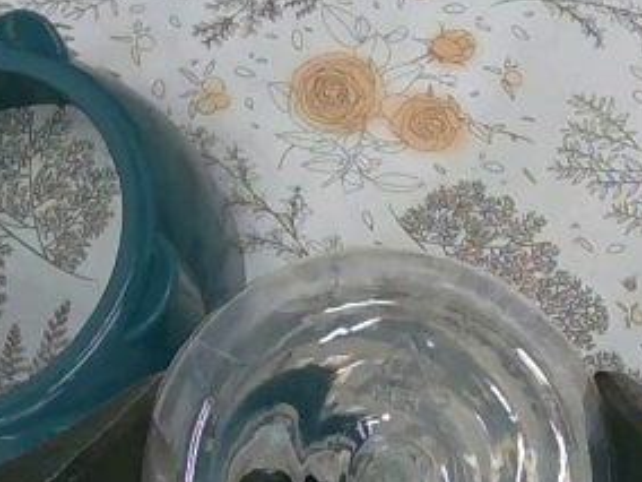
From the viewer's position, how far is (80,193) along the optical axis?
14.31 inches

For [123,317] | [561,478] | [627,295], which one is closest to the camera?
[561,478]

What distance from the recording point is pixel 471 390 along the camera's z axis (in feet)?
0.392

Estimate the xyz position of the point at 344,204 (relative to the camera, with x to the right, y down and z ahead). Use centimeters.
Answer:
(1.0, -1.4, 35.9)

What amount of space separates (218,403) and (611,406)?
0.196ft

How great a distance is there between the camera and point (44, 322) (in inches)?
13.53

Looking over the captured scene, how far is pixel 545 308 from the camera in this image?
1.114 ft

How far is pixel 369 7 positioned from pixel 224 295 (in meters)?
0.157

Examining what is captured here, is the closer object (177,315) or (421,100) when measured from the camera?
(177,315)

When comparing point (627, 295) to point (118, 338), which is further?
point (627, 295)

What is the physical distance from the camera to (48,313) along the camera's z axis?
0.345m

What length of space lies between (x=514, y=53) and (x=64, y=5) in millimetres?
196

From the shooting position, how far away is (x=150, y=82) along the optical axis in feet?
1.254

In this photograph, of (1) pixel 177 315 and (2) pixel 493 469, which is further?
(1) pixel 177 315

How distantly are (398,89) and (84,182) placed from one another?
135 mm

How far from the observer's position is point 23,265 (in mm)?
353

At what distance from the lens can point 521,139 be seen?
0.369 meters

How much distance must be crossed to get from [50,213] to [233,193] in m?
0.072

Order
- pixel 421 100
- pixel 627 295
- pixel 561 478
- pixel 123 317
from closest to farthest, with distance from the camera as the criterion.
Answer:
pixel 561 478 → pixel 123 317 → pixel 627 295 → pixel 421 100

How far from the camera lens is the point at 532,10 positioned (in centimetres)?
39.3

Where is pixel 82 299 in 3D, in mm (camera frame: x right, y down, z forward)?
(-91, 23, 347)

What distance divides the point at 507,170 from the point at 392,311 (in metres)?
0.253

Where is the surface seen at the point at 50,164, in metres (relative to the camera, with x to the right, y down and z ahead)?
(-0.109, -0.031, 0.369)
